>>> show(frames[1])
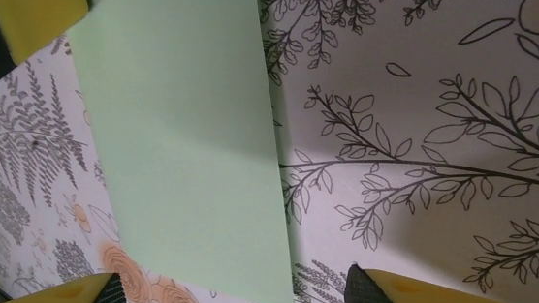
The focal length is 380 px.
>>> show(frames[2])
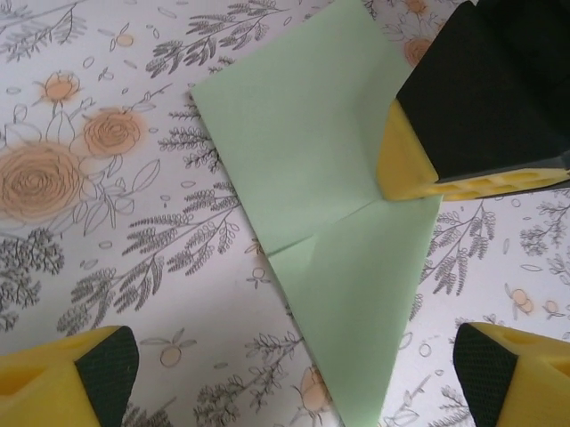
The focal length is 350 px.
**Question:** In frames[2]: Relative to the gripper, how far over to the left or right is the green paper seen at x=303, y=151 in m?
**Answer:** Right 0.006 meters.

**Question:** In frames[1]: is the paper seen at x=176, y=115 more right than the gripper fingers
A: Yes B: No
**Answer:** B

